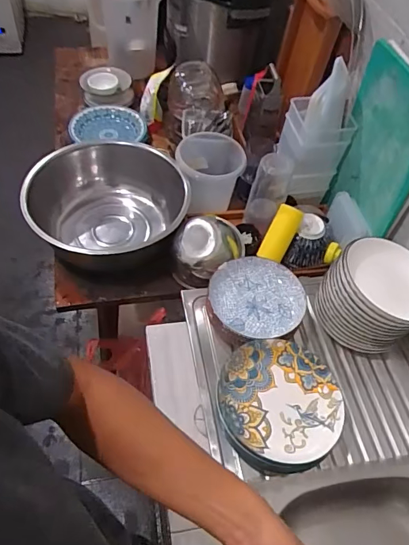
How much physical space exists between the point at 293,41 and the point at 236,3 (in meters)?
0.20

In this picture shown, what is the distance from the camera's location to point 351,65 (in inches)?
43.21

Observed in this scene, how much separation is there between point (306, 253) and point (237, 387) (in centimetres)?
41.7

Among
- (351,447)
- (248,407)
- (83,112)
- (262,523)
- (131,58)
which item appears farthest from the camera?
(131,58)

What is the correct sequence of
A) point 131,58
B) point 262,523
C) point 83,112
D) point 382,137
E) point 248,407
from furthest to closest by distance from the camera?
point 131,58 > point 83,112 > point 382,137 > point 248,407 > point 262,523

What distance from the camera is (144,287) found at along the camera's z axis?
3.262ft

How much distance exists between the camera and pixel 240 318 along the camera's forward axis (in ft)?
2.83

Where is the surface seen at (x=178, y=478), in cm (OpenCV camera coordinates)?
(-2.6, 21.0, 42.3)

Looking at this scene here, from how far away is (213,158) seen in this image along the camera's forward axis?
1.16 meters

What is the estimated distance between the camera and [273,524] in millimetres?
400

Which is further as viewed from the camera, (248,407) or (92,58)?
(92,58)

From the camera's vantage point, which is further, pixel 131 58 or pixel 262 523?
pixel 131 58

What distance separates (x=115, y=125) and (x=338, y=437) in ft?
3.43

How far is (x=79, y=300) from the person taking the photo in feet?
3.15

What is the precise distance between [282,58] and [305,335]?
2.604 ft

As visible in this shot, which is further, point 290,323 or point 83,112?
point 83,112

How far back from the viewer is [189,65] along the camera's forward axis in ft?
4.01

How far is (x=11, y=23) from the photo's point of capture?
238.0cm

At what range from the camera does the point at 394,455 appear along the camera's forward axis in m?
0.80

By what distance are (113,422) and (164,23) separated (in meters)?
1.35

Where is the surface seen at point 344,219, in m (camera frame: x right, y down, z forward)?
(0.343, -0.129, 1.067)

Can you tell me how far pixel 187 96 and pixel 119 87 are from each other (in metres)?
0.27

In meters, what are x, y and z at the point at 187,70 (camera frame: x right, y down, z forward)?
(-0.050, -0.572, 1.242)
